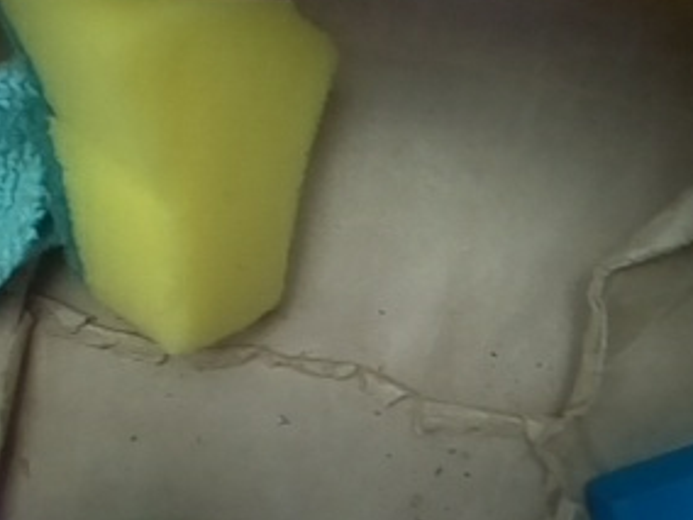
Straight-line distance, the blue block at x=674, y=511 to point x=647, y=406? Give it in cm. Just the number.
=> 2.3
Point x=379, y=57 is how far from point x=562, y=47? Give it in cm. Just the number.
=> 3.6
How far would I have to move to get from point x=3, y=93 to point x=589, y=228 in a straight line? Give it in cm. Just the number.
=> 11.1
Check whether the distance from the camera to the blue block at x=674, y=511 is below 5.9 centimetres.
=> No.
